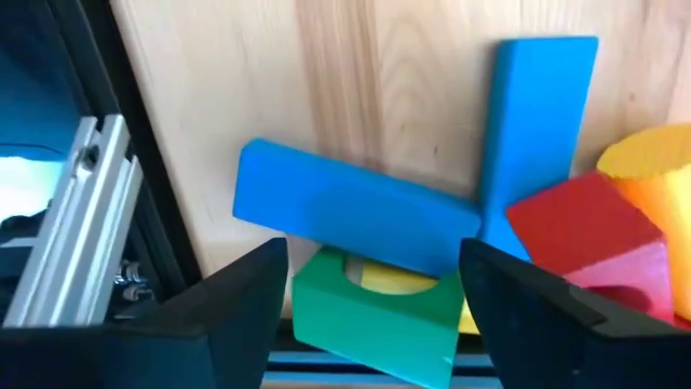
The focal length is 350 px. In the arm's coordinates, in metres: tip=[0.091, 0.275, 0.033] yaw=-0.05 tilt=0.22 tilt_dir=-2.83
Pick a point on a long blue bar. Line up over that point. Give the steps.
Long blue bar: pixel (351, 222)
Going straight down, the gripper lands at: (384, 223)
Gap right in the image ~ -0.012 m
Gap up in the image ~ -0.001 m
Image right, in the arm's axes = (cos(yaw), sin(yaw)) = (cos(-0.05), sin(-0.05)) = (0.999, -0.050)
Image up, in the arm's axes = (-sin(yaw), cos(yaw)) = (0.050, 0.999)
Move = gap right * image right + gap up * image up = -0.012 * (0.999, -0.050) + (-0.001) * (0.050, 0.999) = (-0.012, 0.000) m
Goal = tip + move = (0.091, 0.275) + (-0.012, 0.000) = (0.079, 0.275) m
Distance to move = sqrt((-0.012)**2 + 0.000**2) = 0.012 m
Lined up before the move (within 0.02 m)? 0.012 < 0.02, so yes
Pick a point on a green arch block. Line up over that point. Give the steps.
Green arch block: pixel (378, 312)
Going straight down, the gripper lands at: (384, 223)
Gap right in the image ~ 0.001 m
Gap up in the image ~ -0.022 m
Image right, in the arm's axes = (cos(yaw), sin(yaw)) = (cos(-0.05), sin(-0.05)) = (0.999, -0.050)
Image up, in the arm's axes = (-sin(yaw), cos(yaw)) = (0.050, 0.999)
Move = gap right * image right + gap up * image up = 0.001 * (0.999, -0.050) + (-0.022) * (0.050, 0.999) = (0.000, -0.022) m
Goal = tip + move = (0.091, 0.275) + (0.000, -0.022) = (0.091, 0.253) m
Distance to move = sqrt(0.000**2 + (-0.022)**2) = 0.022 m
Lined up before the move (within 0.02 m)? 0.022 >= 0.02, so no
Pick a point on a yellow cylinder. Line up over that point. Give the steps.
Yellow cylinder: pixel (653, 178)
Going straight down, the gripper lands at: (384, 223)
Gap right in the image ~ 0.074 m
Gap up in the image ~ 0.026 m
Image right, in the arm's axes = (cos(yaw), sin(yaw)) = (cos(-0.05), sin(-0.05)) = (0.999, -0.050)
Image up, in the arm's axes = (-sin(yaw), cos(yaw)) = (0.050, 0.999)
Move = gap right * image right + gap up * image up = 0.074 * (0.999, -0.050) + 0.026 * (0.050, 0.999) = (0.075, 0.022) m
Goal = tip + move = (0.091, 0.275) + (0.075, 0.022) = (0.166, 0.297) m
Distance to move = sqrt(0.075**2 + 0.022**2) = 0.078 m
Lined up before the move (within 0.02 m)? 0.078 >= 0.02, so no
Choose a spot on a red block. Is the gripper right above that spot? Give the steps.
Red block: pixel (587, 243)
Going straight down, the gripper lands at: (384, 223)
Gap right in the image ~ 0.057 m
Gap up in the image ~ 0.011 m (measured in the arm's xy plane; from this camera angle, the point appears below the landing spot)
Image right, in the arm's axes = (cos(yaw), sin(yaw)) = (cos(-0.05), sin(-0.05)) = (0.999, -0.050)
Image up, in the arm's axes = (-sin(yaw), cos(yaw)) = (0.050, 0.999)
Move = gap right * image right + gap up * image up = 0.057 * (0.999, -0.050) + 0.011 * (0.050, 0.999) = (0.057, 0.008) m
Goal = tip + move = (0.091, 0.275) + (0.057, 0.008) = (0.148, 0.283) m
Distance to move = sqrt(0.057**2 + 0.008**2) = 0.058 m
Lined up (within 0.02 m)? 0.058 >= 0.02, so no
